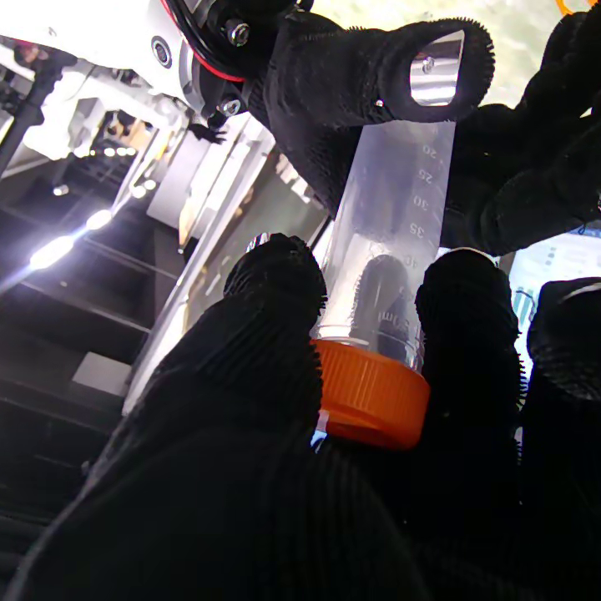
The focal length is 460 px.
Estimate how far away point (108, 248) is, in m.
4.779
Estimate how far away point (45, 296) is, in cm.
398.4
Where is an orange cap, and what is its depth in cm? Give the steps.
Position in the image: (374, 403)
Edge pixels: (355, 440), (375, 353)
Span in pixels = √((375 - 355)² + (440 - 353)²) = 89 px
Real span ≈ 2.1 cm
Distance = focal length × real span / span in pixels = 460 × 2.1 / 89 = 10.9 cm
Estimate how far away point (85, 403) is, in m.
3.434
